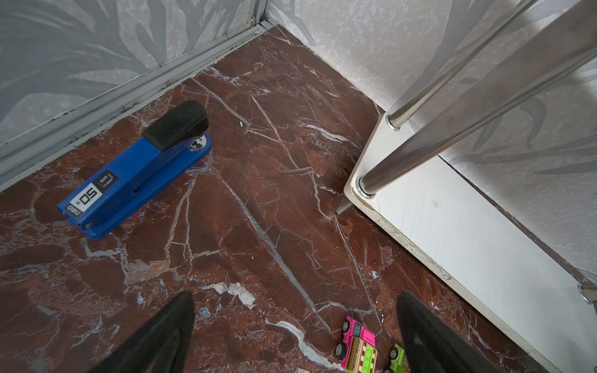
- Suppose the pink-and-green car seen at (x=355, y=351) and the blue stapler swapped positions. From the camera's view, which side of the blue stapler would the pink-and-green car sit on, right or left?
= left
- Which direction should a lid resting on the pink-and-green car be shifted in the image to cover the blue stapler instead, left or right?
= left
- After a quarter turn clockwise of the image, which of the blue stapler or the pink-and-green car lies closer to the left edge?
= the pink-and-green car
